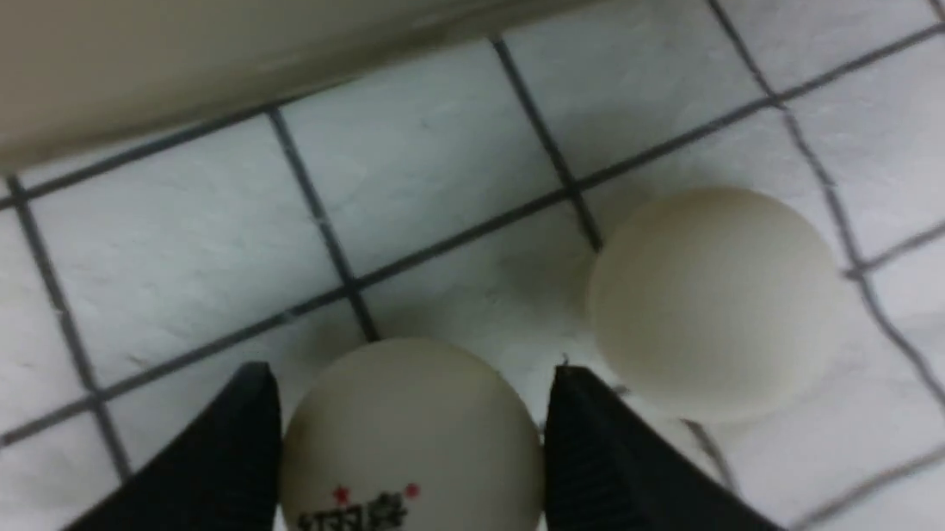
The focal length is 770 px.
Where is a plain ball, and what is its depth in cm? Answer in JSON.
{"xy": [411, 441], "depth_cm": 10.0}
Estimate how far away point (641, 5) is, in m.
0.17
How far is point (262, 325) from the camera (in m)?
0.14
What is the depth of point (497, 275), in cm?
14.9
